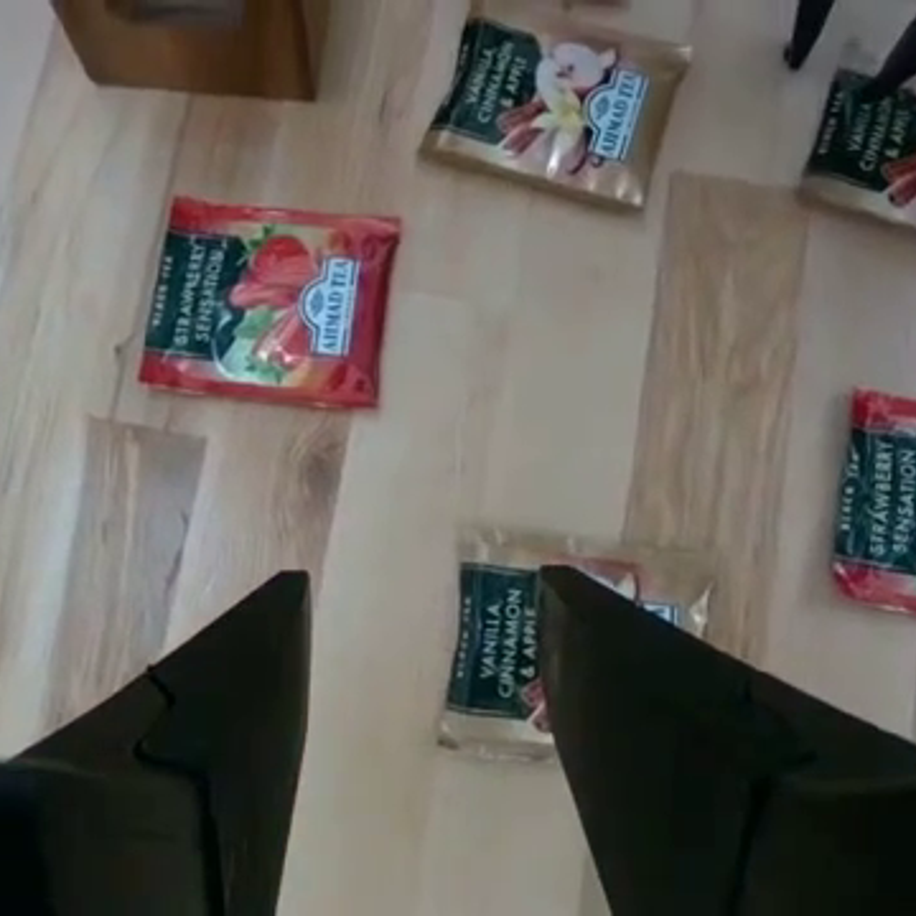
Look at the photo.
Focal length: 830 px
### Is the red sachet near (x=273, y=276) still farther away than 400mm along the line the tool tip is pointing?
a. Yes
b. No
b

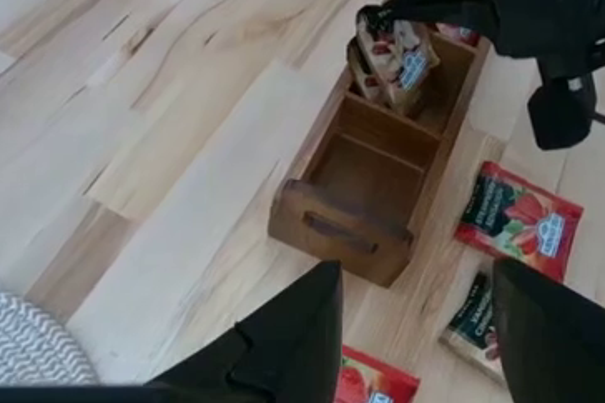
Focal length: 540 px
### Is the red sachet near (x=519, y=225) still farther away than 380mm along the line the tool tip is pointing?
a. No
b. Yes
a

